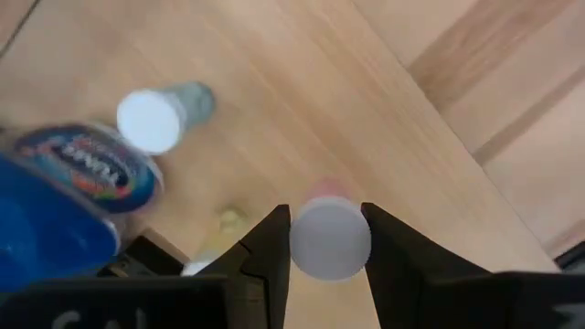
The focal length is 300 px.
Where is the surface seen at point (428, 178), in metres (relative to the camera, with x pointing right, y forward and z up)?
(0.089, 0.198, -0.008)

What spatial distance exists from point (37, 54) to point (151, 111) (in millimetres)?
114

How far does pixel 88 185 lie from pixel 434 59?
229mm

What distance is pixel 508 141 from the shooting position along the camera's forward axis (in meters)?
0.235

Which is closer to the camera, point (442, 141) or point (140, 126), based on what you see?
point (140, 126)

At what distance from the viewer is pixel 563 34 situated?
207 millimetres

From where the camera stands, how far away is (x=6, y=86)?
0.580 ft

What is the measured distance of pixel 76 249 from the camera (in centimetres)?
12.6

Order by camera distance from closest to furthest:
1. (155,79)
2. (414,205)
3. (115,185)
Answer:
(115,185), (155,79), (414,205)

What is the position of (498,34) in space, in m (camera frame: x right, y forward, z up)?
(0.144, 0.208, 0.094)

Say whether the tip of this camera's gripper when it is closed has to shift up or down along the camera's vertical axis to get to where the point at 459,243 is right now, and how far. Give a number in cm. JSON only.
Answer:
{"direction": "down", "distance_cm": 3.7}

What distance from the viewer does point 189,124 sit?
13.5 centimetres

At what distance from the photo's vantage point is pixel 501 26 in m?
0.206

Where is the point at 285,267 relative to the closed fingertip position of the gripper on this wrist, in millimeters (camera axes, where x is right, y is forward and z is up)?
(-13, -19, -12)

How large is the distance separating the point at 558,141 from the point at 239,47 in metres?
0.257

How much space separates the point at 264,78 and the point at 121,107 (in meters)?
0.082

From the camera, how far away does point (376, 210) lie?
99 mm

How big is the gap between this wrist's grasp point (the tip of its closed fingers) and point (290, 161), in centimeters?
8.9

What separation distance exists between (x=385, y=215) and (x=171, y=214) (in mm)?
165

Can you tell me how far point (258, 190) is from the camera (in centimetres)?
20.2

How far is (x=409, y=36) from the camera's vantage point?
0.208 metres

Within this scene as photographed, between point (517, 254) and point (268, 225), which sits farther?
point (517, 254)

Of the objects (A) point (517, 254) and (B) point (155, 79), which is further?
(A) point (517, 254)

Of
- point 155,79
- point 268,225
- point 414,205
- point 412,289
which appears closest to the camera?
point 412,289

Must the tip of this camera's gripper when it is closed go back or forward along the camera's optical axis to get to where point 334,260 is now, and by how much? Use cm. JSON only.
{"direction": "back", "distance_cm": 1.9}

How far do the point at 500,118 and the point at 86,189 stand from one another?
276 mm

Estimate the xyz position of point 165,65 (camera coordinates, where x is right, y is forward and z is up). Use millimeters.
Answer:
(-76, 173, 60)
